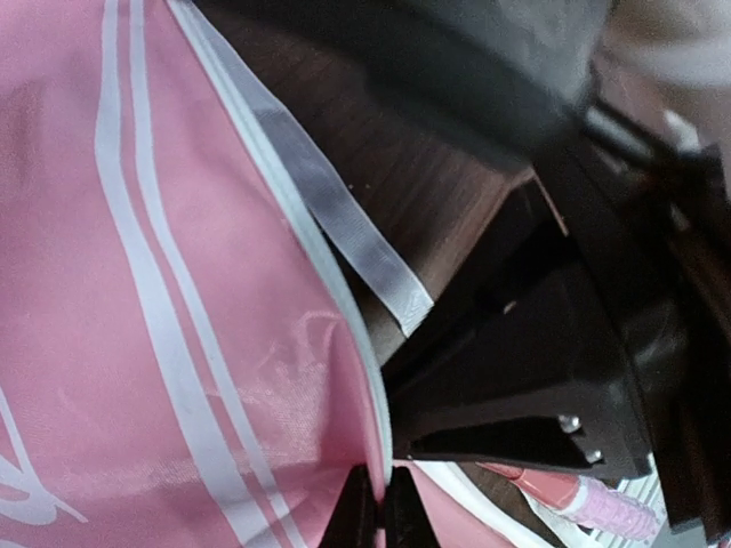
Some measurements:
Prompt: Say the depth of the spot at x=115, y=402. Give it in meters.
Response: About 0.104 metres.

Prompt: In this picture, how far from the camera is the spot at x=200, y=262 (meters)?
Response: It's 0.124 metres away.

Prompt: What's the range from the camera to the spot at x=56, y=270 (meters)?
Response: Approximately 0.104 metres.

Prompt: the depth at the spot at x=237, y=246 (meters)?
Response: Its depth is about 0.127 metres.

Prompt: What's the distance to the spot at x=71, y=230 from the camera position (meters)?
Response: Roughly 0.109 metres from the viewpoint.

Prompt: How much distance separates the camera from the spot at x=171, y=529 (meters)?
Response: The depth is 0.104 metres.

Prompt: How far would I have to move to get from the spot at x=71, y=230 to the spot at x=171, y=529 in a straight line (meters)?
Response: It comes to 0.113 metres.

